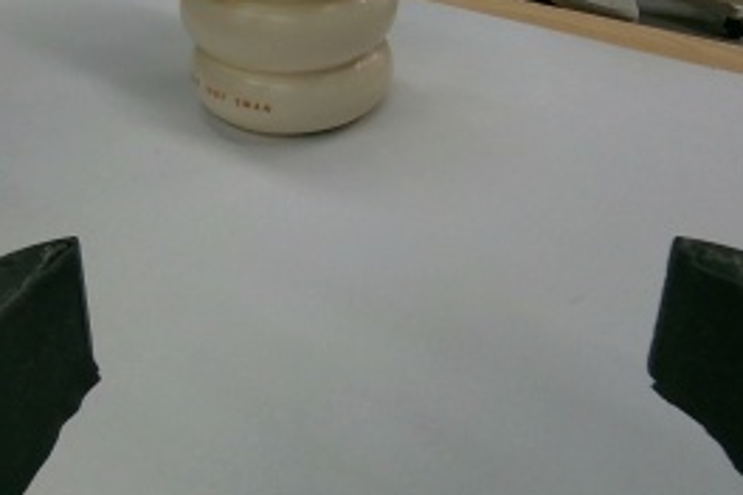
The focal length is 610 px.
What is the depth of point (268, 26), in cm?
25.5
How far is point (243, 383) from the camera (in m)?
0.190
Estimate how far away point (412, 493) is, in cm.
16.3
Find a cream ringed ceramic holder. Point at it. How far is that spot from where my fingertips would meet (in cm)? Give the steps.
Where the fingertips would meet: at (362, 257), depth ≈ 11.2 cm
Cream ringed ceramic holder: at (288, 4), depth ≈ 25.3 cm
Ahead = object depth - fingertip depth = 25.3 - 11.2 = 14.1 cm
Right of the fingertips ≈ -1.9 cm
Down from the fingertips ≈ -9.7 cm
Straight-line distance = √(ahead² + right² + down²) = √(14.1² + (-1.9)² + (-9.7)²) = 17.2 cm
